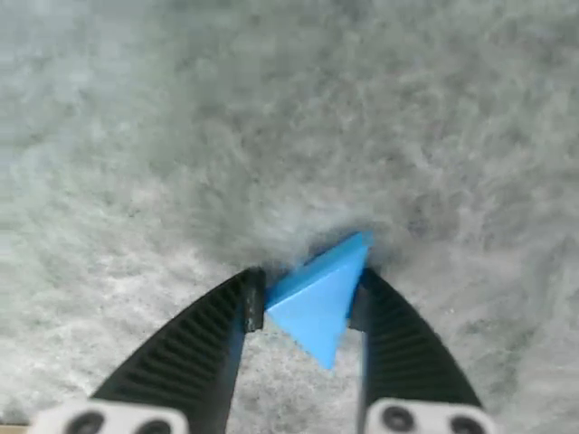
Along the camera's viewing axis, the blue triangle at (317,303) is 11.0 cm out.
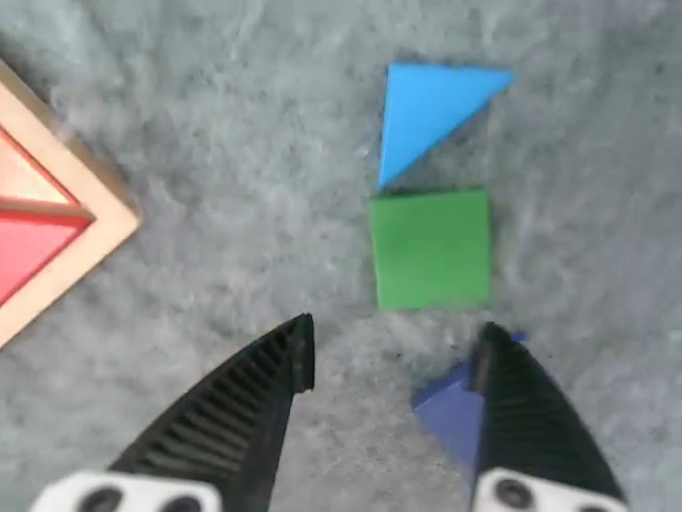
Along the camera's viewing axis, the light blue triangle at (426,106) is 13.5 cm out.
